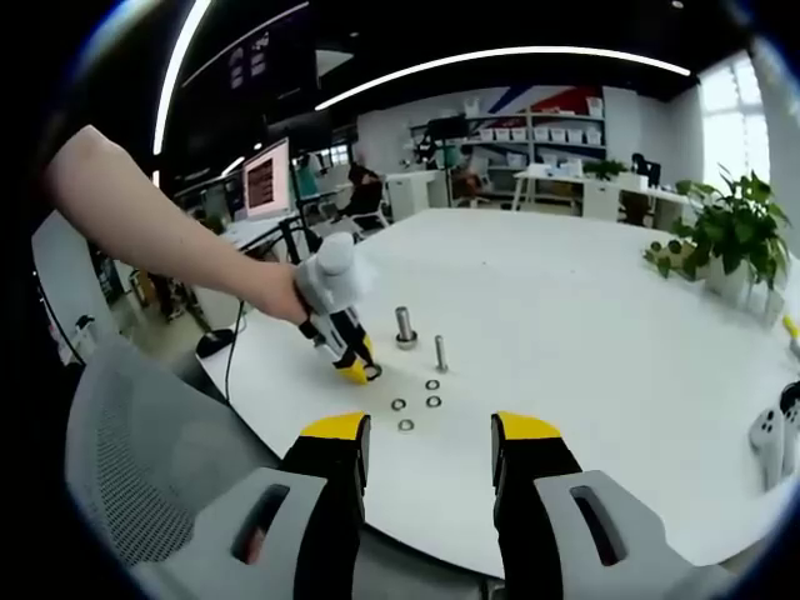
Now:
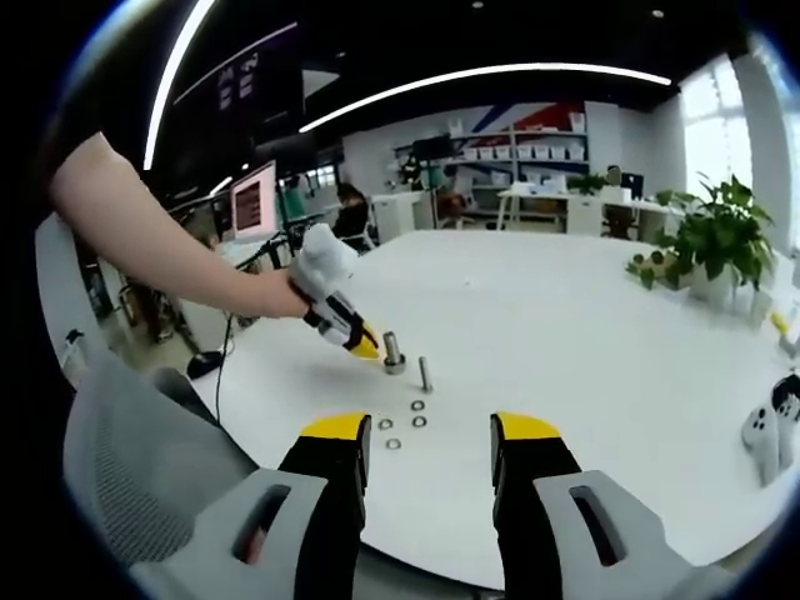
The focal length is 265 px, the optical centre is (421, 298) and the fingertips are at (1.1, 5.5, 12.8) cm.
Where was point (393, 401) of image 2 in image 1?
[406, 380]
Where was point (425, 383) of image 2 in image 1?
[440, 362]
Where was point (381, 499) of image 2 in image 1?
[391, 482]
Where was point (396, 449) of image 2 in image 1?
[409, 430]
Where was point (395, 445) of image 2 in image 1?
[407, 426]
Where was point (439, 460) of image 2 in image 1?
[451, 443]
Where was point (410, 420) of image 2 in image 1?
[424, 400]
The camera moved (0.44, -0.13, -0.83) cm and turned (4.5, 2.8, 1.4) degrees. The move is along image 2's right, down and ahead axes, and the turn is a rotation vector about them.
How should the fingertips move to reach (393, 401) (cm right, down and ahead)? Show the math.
Same point in image 1: (406, 380)
Lens distortion: small
With the camera's turn undone = (406, 380) rotated by (-4.5, -2.8, -1.4) degrees = (395, 404)
Disparity in y = 404 - 401 = 3 px, too small to triangulate
Depth by eye ~ 35.1 cm
Right of the camera ~ -4.1 cm
Down from the camera ~ 14.7 cm
From the fingertips = (right, down, depth) - fingertips = (-4.1, 14.7, 35.1) - (1.1, 5.5, 12.8) = (-5.2, 9.2, 22.3) cm
Between the fingers? no
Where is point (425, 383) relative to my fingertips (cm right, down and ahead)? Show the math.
Same point in image 1: (440, 362)
Lens distortion: small
With the camera's turn undone = (440, 362) rotated by (-4.5, -2.8, -1.4) degrees = (429, 384)
Disparity in x = 429 - 425 = 4 px, too small to triangulate
Depth by eye ~ 35.7 cm
Right of the camera ~ 0.5 cm
Down from the camera ~ 11.9 cm
From the fingertips = (right, down, depth) - fingertips = (0.5, 11.9, 35.7) - (1.1, 5.5, 12.8) = (-0.6, 6.4, 22.9) cm
Between the fingers? no
